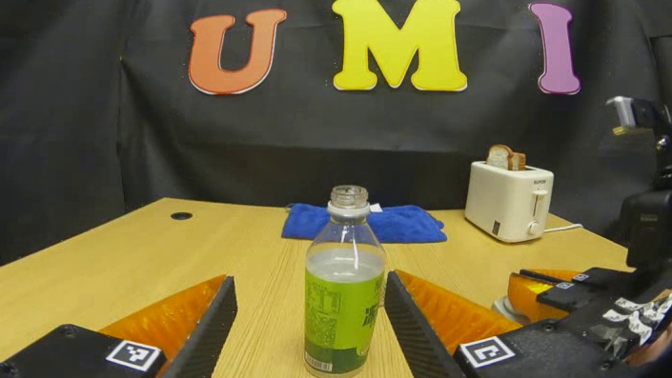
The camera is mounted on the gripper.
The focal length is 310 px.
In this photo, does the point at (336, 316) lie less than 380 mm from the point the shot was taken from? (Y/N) Y
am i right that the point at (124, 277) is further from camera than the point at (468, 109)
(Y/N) N
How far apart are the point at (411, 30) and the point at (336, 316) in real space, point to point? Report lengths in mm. approx. 695 mm
